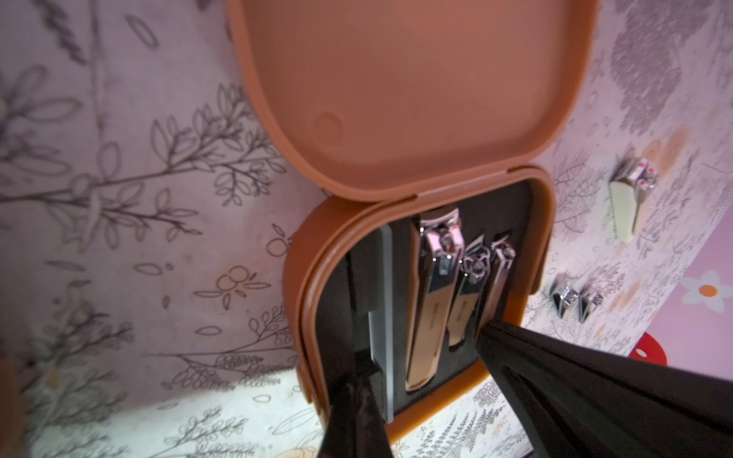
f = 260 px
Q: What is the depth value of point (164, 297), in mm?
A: 65 mm
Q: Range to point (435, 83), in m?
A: 0.069 m
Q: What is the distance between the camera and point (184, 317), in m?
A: 0.069 m
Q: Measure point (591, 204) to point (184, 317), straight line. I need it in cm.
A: 20.9 cm
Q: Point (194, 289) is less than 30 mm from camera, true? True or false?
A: false
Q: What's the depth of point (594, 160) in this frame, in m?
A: 0.136 m
